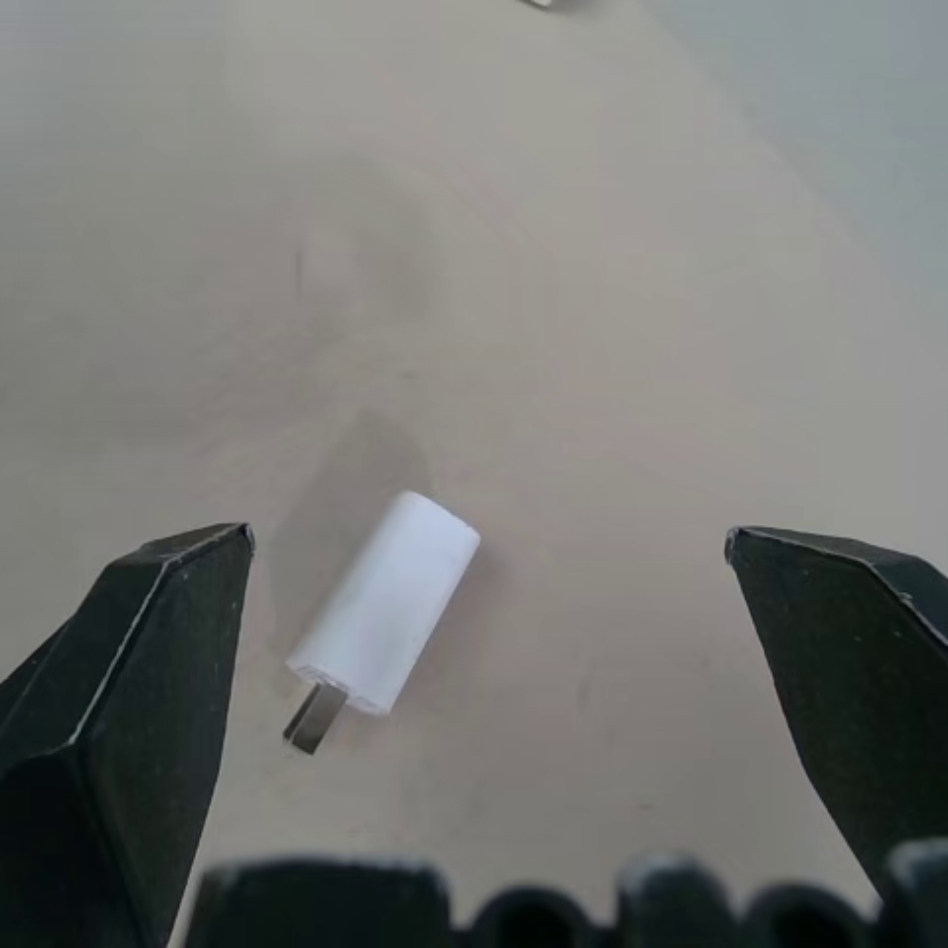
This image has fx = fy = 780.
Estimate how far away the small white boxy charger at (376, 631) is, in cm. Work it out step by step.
Real size ≈ 2.3 cm
Opposite edges: (328, 600), (418, 659)
Size in pixels = sqrt((418 - 328)^2 + (659 - 600)^2) = 108 px
Distance from the camera = focal length * real size / size in pixels = 780 * 2.3 / 108 = 16.6 cm
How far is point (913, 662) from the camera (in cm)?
6.8
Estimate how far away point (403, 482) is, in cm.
20.0
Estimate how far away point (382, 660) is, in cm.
16.4
